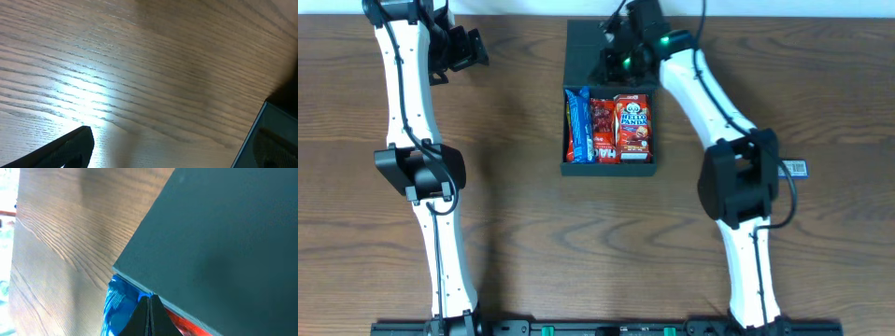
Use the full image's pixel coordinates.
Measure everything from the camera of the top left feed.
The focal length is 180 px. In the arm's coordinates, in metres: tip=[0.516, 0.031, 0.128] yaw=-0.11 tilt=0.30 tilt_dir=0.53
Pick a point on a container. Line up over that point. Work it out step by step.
Container: pixel (283, 121)
Where the gripper would land: (145, 71)
Offset right in the image ≈ 0.185 m
Offset up in the image ≈ -0.072 m
Image right, in the arm's axes = (cos(yaw), sin(yaw)) = (cos(-0.11), sin(-0.11)) = (0.994, -0.110)
Image up, in the arm's axes = (-sin(yaw), cos(yaw)) = (0.110, 0.994)
Move = offset right × image right + offset up × image up = 0.185 × (0.994, -0.110) + (-0.072) × (0.110, 0.994) = (0.176, -0.092) m
New position = tip + move = (0.516, 0.031) + (0.176, -0.092) = (0.692, -0.061) m
Length of the move = √(0.176² + (-0.092)²) = 0.199 m
Lined up before the move (within 0.02 m)? 0.199 ≥ 0.02, so no
